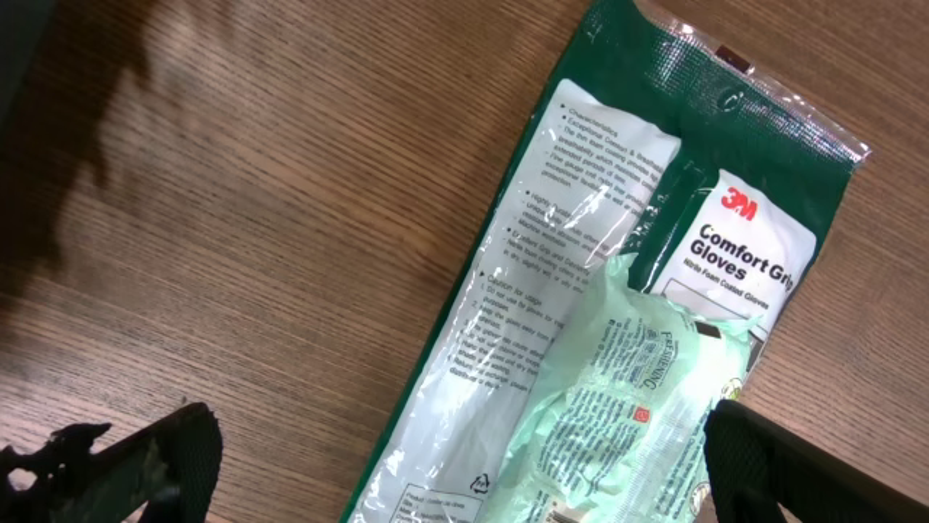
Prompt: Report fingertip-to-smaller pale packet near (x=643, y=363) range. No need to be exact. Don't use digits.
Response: eight centimetres

